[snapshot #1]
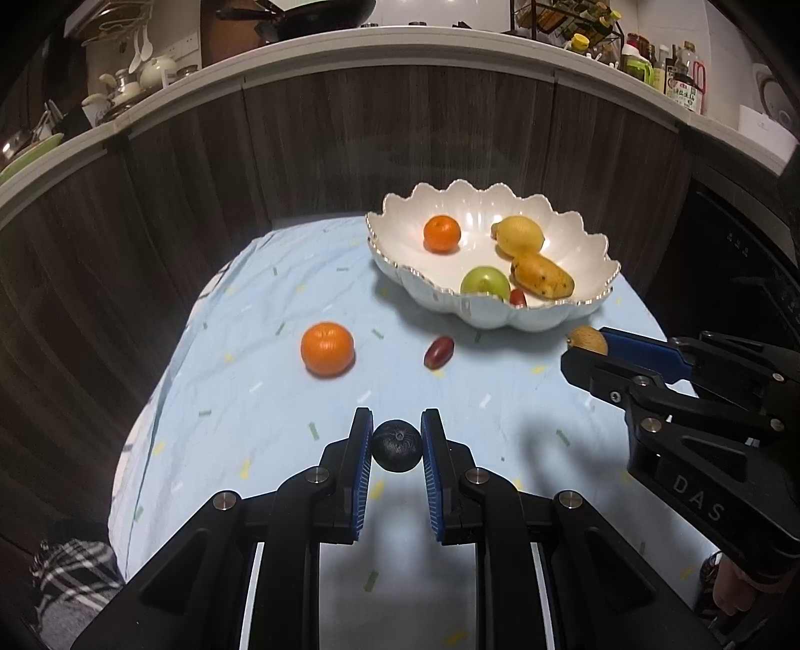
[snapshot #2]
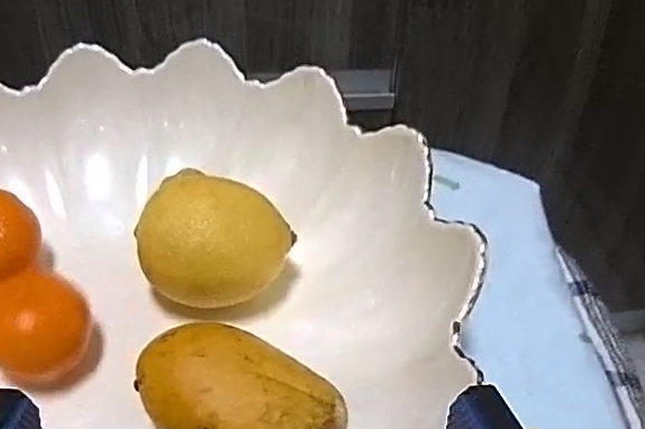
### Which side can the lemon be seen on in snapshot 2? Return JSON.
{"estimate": "left"}

